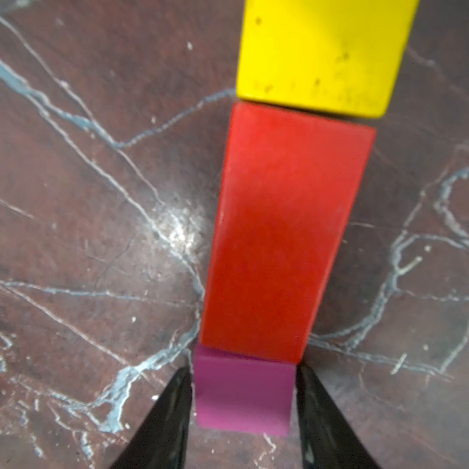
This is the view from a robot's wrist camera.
1. How far is the red block from the fingertips, broken down into sideways, up-down and forward-back?
(A) 9 mm right, 60 mm up, 9 mm back (B) 9 mm right, 60 mm down, 9 mm back
(A) 9 mm right, 60 mm up, 9 mm back
2. What's the distance between the gripper's fingertips and the magenta cube? Answer in millimeters.
15 mm
